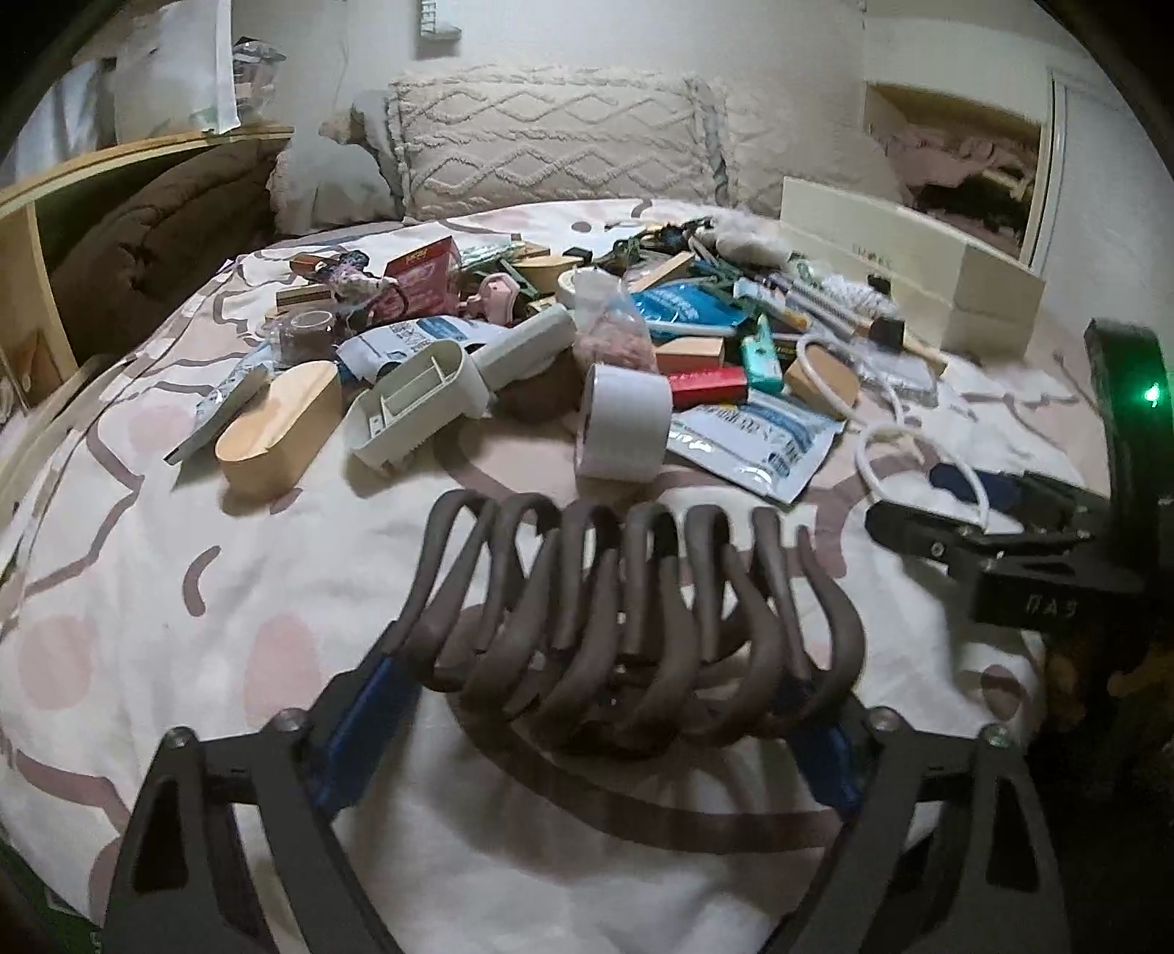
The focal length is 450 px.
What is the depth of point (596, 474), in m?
0.162
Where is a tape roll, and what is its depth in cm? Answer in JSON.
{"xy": [625, 419], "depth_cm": 15.0}
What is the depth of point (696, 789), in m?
0.092
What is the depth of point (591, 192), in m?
0.740
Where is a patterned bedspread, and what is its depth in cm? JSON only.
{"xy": [263, 594], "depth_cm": 12.1}
